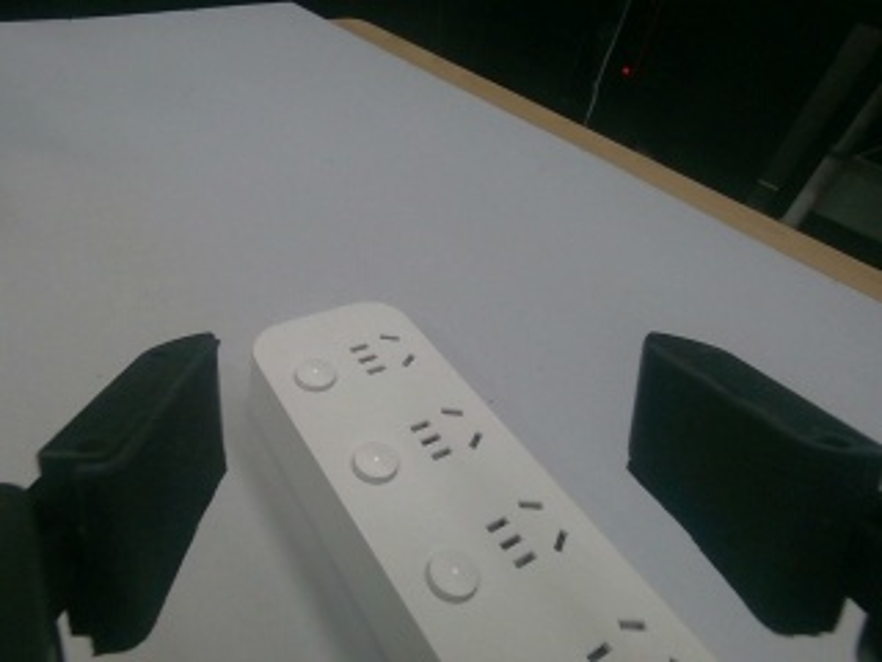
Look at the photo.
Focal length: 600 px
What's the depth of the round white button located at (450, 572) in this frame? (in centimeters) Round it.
16 centimeters
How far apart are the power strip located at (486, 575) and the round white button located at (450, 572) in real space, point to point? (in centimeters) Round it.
1 centimeter
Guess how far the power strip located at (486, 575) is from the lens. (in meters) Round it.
0.17 meters
